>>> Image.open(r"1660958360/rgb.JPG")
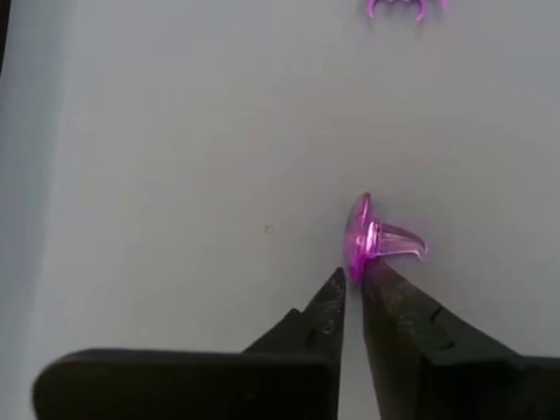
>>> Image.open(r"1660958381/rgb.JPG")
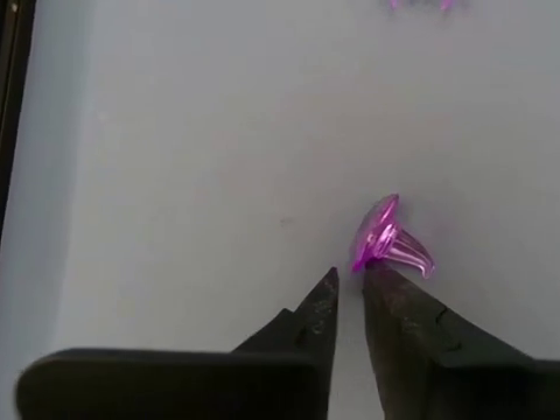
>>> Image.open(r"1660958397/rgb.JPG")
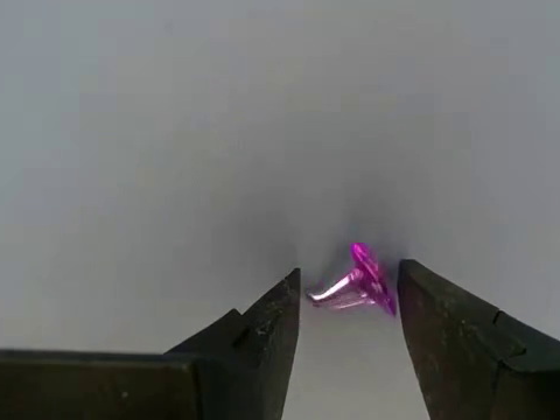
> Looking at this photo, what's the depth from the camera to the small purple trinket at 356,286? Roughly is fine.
10 centimetres
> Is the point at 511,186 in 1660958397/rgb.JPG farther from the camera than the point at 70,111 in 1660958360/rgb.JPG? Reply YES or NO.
NO
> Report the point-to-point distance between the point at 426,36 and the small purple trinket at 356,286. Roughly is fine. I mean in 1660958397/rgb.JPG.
7 centimetres
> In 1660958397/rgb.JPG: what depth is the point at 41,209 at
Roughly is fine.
10 centimetres
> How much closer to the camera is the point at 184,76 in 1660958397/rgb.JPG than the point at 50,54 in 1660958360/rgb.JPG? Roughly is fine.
4 centimetres
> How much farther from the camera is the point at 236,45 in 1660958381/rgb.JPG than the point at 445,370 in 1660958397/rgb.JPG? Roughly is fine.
5 centimetres
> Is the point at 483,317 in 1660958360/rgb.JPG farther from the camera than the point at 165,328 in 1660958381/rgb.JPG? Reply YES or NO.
NO
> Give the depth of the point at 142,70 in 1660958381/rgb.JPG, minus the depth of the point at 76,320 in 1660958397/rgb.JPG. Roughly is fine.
2 centimetres
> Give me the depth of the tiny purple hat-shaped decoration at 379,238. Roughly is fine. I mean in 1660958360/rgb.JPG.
10 centimetres
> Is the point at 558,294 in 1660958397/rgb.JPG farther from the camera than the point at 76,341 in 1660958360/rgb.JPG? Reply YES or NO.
NO
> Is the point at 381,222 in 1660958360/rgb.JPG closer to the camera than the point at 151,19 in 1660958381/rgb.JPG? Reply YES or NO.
YES
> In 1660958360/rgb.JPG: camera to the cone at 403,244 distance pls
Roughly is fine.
10 centimetres
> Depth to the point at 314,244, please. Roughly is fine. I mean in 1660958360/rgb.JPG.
11 centimetres
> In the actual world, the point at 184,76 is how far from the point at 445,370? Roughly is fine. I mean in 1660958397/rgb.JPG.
9 centimetres
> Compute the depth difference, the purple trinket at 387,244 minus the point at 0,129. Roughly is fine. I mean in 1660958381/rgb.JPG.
-4 centimetres
